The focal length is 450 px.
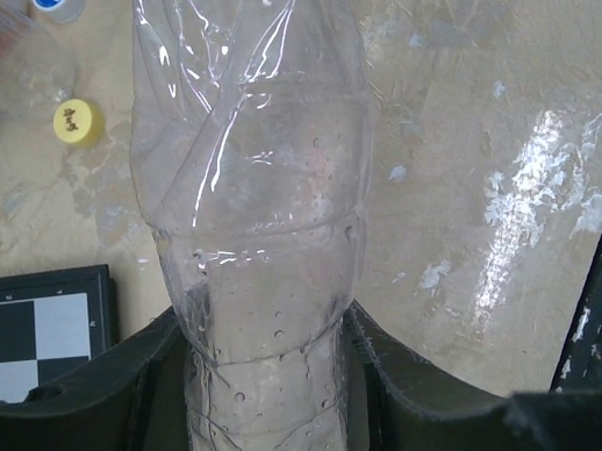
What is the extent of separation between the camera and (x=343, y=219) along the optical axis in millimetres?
90

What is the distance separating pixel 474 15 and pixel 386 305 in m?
0.17

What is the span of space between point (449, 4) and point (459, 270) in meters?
0.15

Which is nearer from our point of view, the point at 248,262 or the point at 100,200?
the point at 248,262

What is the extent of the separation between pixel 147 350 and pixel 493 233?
201mm

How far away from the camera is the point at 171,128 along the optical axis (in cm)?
8.6

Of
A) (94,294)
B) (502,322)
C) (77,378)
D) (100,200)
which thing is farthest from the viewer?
(100,200)

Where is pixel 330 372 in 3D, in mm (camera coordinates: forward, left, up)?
(98, -6, -32)

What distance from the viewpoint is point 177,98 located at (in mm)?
85

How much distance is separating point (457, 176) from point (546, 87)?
2.62 inches

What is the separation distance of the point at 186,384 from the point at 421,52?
0.22m

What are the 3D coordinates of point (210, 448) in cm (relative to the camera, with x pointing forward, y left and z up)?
(9.9, 2.0, -4.9)

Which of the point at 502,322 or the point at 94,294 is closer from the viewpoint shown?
the point at 502,322

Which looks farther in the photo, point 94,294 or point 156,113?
point 94,294

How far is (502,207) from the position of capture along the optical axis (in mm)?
242

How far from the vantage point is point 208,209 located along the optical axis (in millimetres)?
84

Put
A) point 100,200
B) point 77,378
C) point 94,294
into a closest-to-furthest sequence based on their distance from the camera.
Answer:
1. point 77,378
2. point 94,294
3. point 100,200

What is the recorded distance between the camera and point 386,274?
9.85 inches

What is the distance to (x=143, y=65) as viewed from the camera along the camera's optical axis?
0.09 m

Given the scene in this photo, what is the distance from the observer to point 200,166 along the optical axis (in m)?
0.08

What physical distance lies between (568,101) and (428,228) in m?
0.10

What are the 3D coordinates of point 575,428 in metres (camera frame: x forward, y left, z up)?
(0.032, -0.020, -0.014)

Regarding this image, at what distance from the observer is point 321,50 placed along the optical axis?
83 mm
